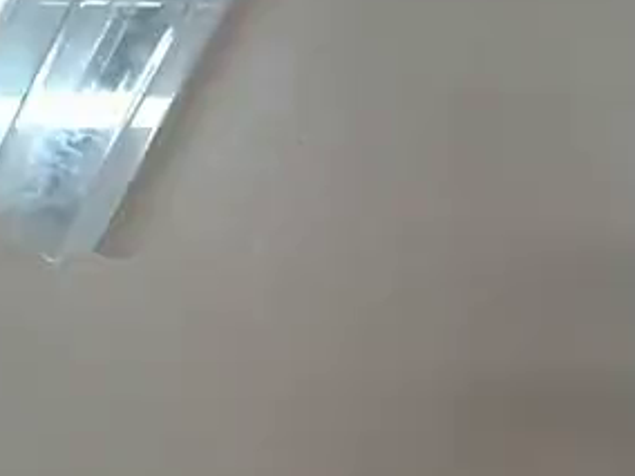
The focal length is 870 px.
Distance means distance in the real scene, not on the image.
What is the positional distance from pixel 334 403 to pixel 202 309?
11.9 cm

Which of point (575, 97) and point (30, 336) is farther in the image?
point (30, 336)

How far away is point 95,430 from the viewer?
25.56 inches

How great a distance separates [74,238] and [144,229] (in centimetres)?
5.0

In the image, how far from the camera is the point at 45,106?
61.6 cm

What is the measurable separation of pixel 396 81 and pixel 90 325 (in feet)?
0.927

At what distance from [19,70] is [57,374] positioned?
217 millimetres

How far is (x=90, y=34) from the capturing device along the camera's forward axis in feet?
1.998

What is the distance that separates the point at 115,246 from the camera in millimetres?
639

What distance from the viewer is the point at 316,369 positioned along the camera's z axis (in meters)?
0.634

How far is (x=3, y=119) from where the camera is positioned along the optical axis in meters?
0.615

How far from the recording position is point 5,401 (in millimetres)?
653

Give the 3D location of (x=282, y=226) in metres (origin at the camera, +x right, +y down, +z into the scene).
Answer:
(-0.024, -0.007, 0.629)

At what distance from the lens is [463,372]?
0.626m

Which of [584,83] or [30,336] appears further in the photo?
[30,336]

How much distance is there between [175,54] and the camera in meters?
0.617

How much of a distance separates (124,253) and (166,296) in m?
0.043

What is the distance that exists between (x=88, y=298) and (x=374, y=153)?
233 mm

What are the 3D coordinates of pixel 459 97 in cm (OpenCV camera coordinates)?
(9.9, -9.7, 61.3)

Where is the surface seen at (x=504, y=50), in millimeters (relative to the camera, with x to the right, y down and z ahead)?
(129, -128, 609)
